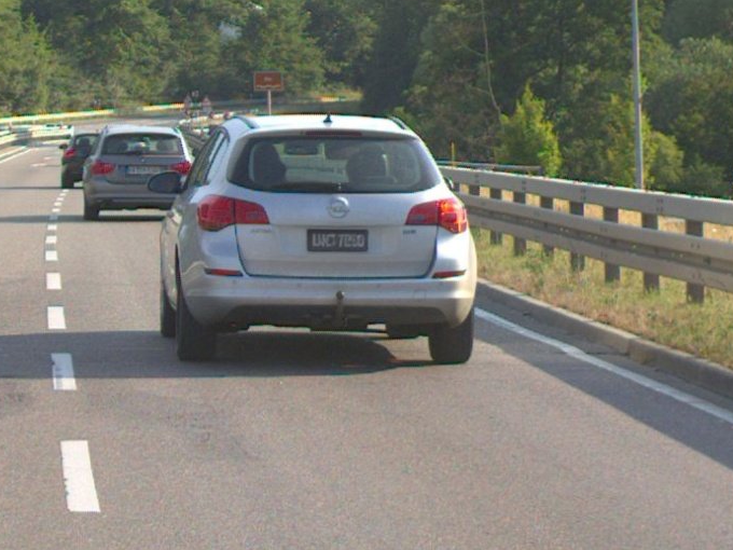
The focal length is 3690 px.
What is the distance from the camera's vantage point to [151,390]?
20.2m

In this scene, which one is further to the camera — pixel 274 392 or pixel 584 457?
pixel 274 392

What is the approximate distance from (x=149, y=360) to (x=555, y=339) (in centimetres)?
419

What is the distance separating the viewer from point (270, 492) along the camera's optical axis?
15.2 m

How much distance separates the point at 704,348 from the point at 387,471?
701 centimetres

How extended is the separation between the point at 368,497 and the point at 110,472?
139cm

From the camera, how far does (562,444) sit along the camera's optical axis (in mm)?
17374

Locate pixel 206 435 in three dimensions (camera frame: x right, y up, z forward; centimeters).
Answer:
(-76, -75, 1750)

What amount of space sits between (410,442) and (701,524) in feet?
11.5

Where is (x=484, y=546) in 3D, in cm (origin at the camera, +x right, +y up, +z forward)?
(42, -96, 1318)

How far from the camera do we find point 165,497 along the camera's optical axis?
1466 cm

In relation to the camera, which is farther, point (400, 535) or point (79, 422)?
point (79, 422)

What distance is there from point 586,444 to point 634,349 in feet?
21.9

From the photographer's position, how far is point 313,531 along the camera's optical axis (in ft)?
44.7

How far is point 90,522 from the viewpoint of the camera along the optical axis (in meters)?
13.8

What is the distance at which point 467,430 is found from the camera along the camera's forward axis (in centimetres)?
1792

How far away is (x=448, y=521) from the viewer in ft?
45.5

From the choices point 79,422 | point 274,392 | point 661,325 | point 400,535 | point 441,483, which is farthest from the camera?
point 661,325

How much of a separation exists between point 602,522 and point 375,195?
271 inches

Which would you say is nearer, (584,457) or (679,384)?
(584,457)

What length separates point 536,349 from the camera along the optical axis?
24.1 metres

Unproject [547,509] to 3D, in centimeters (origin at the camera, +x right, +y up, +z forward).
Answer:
(71, -91, 1459)

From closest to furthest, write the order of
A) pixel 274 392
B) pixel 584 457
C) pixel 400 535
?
1. pixel 400 535
2. pixel 584 457
3. pixel 274 392
